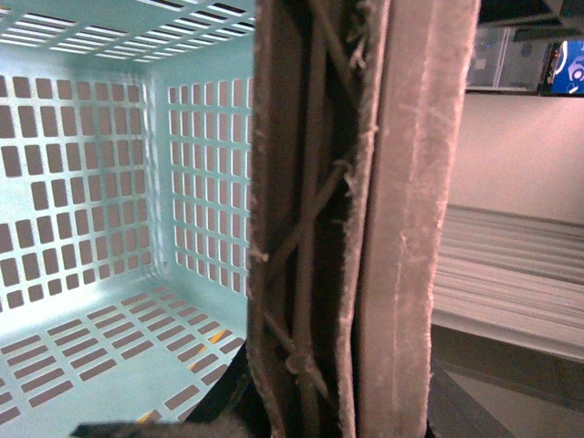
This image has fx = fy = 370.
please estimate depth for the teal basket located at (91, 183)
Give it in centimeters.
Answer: 30.2
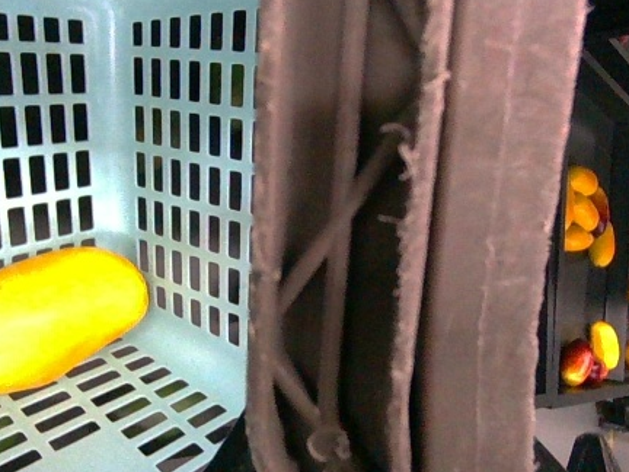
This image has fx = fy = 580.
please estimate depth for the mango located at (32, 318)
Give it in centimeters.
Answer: 28.4
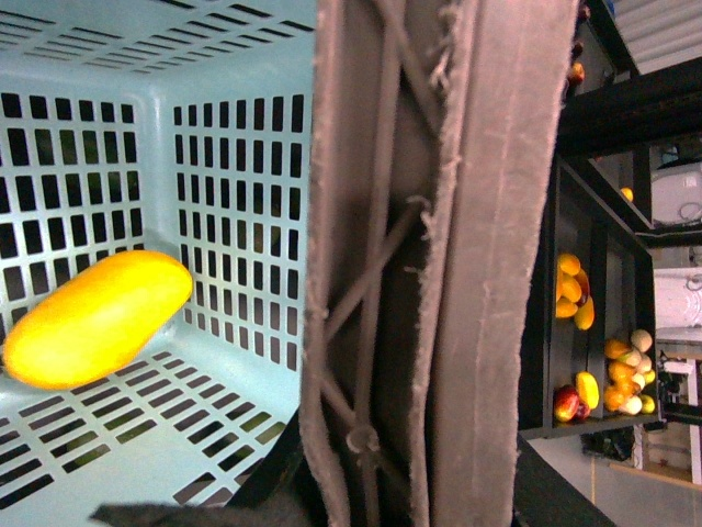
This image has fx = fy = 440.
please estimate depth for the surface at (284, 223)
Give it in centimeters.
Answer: 27.4
